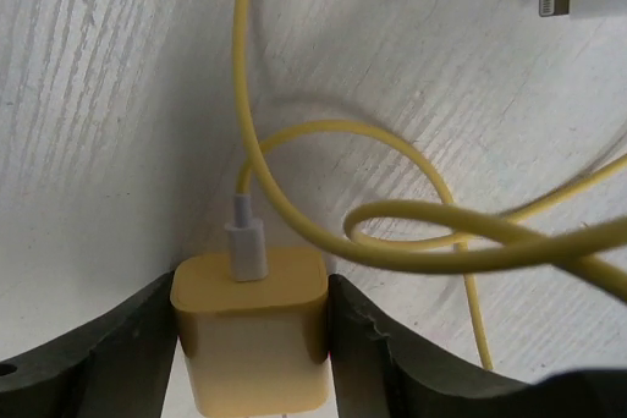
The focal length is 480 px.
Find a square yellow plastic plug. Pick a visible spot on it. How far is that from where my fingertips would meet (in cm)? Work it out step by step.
Where the fingertips would meet: at (252, 283), depth ≈ 14.9 cm
Square yellow plastic plug: at (252, 335), depth ≈ 12.1 cm
Forward = object depth − fingertip depth = 12.1 − 14.9 = -2.8 cm
Right of the fingertips ≈ 0.1 cm
Down from the fingertips ≈ 1.0 cm
Total distance = √(forward² + right² + down²) = √((-2.8)² + 0.1² + 1.0²) = 3.0 cm
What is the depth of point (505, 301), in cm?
16.0
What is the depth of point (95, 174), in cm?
13.1
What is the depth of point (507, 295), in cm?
15.9
